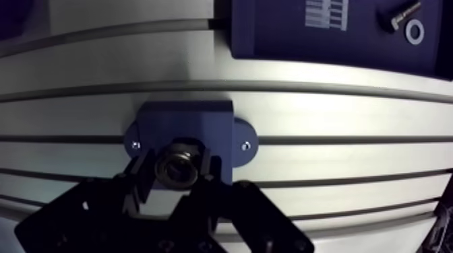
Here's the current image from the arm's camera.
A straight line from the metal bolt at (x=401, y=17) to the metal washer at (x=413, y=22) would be 0.024 m long.
